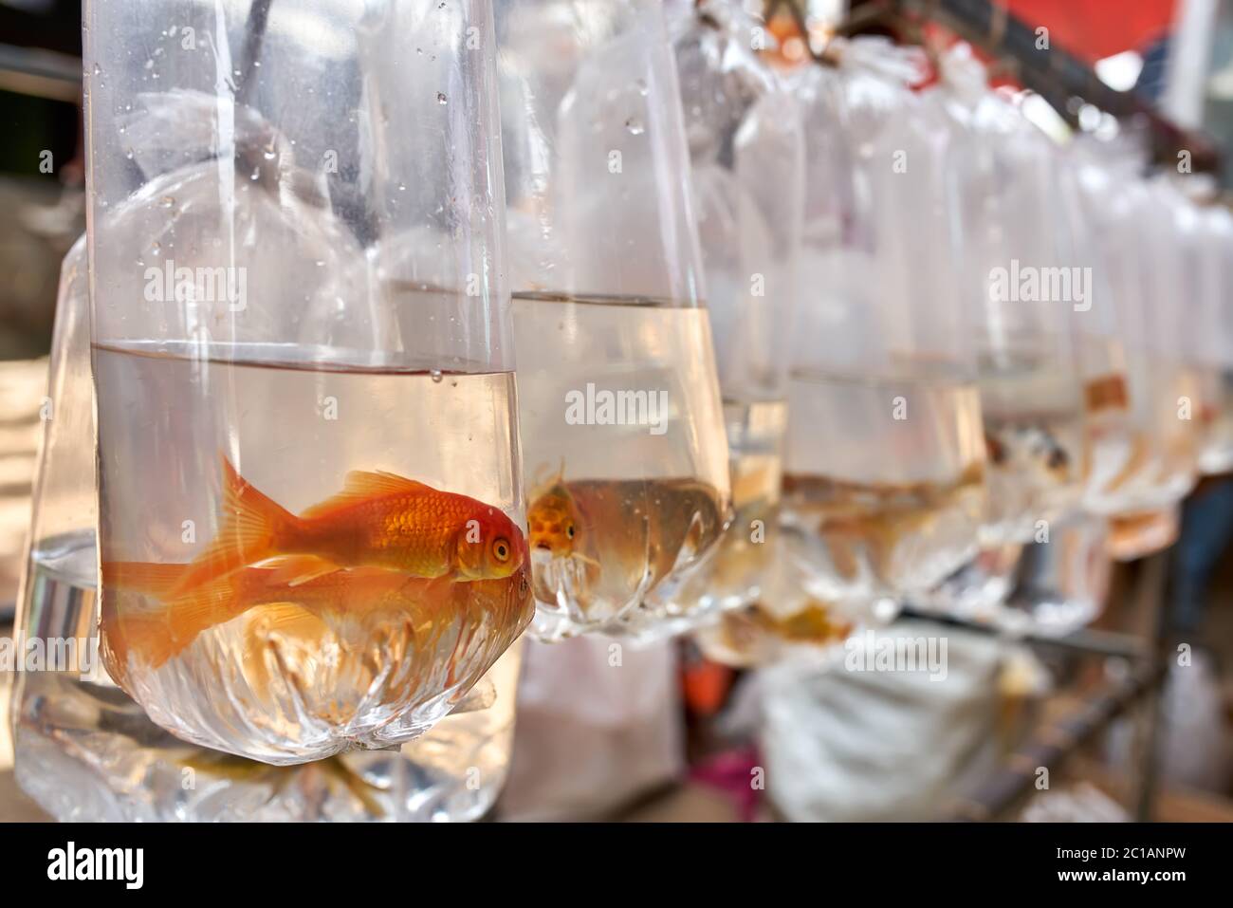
Q: Work out how far the small goldfish at (364,532) is from the camera's viewpoint.
A: 41.4 centimeters
Q: Checking: how far is pixel (398,518) from my camera right now?
A: 41.9 centimeters
Q: Need to know the nearer one: pixel (137,223) or pixel (914,306).
A: Pixel (137,223)
Q: Checking: how far is the clear plastic bag at (878,352) from my camera right now?
A: 71.4 centimeters
Q: How far off is pixel (370,104) from whoever took this picture?
A: 44.6 centimeters
Q: The small goldfish at (364,532) is how far from the clear plastic bag at (878,352)?
A: 35.8 centimeters
Q: Please estimate how far pixel (137,223) lies from pixel (398,518).
A: 10.9 centimeters
